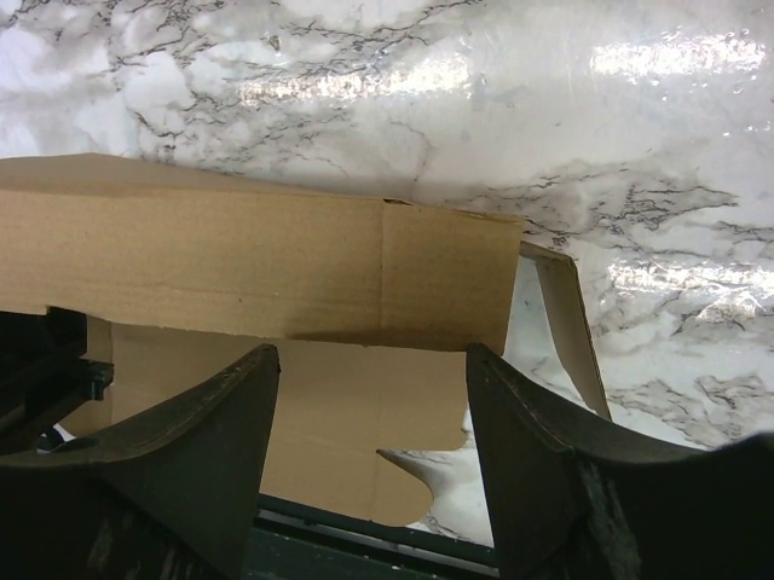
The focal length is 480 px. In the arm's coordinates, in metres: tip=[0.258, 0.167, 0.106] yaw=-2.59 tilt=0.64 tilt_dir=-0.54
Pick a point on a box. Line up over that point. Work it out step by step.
Box: pixel (191, 266)
Spot straight below the gripper: (375, 350)
Offset right in the image ≈ -0.059 m
Offset up in the image ≈ 0.026 m
Image right, in the arm's axes = (cos(yaw), sin(yaw)) = (cos(-2.59), sin(-2.59)) = (-0.852, -0.524)
Image up, in the arm's axes = (-sin(yaw), cos(yaw)) = (0.524, -0.852)
Move = offset right × image right + offset up × image up = -0.059 × (-0.852, -0.524) + 0.026 × (0.524, -0.852) = (0.064, 0.009) m
Goal = tip + move = (0.258, 0.167) + (0.064, 0.009) = (0.322, 0.176) m
Distance to move = √(0.064² + 0.009²) = 0.065 m
Lined up to begin with (within 0.02 m)? 0.065 ≥ 0.02, so no
